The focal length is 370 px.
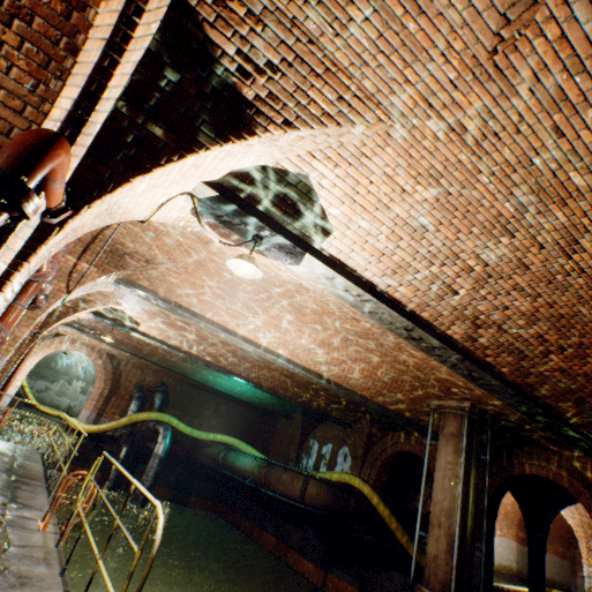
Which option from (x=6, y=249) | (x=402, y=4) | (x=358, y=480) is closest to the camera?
(x=402, y=4)

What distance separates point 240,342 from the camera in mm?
9610

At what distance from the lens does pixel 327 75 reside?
2878 mm

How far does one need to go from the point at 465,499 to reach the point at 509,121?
9.50 m

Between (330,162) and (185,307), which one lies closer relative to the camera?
(330,162)

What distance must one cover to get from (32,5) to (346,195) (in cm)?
289

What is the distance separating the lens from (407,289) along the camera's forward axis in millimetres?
5121

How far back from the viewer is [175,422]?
19.4m

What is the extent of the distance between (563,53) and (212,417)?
80.1 ft

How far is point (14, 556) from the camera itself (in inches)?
198

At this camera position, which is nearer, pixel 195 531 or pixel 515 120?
pixel 515 120

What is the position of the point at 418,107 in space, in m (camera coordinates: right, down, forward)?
(1.02, -1.57, 2.94)

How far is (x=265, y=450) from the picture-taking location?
24.1 meters

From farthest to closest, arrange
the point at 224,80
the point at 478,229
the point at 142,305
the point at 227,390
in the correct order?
1. the point at 227,390
2. the point at 142,305
3. the point at 478,229
4. the point at 224,80

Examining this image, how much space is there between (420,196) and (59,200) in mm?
3313

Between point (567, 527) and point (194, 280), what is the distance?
3092cm

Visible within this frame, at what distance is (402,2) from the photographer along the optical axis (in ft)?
7.56

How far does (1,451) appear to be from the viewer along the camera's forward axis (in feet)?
33.6

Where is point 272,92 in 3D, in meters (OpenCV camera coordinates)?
(-0.20, -1.74, 3.03)

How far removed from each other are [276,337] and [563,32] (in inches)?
312

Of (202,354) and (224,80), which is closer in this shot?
(224,80)

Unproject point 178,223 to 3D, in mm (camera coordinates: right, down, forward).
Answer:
(-1673, -1053, 5225)

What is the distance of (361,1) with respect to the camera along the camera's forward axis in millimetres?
2371
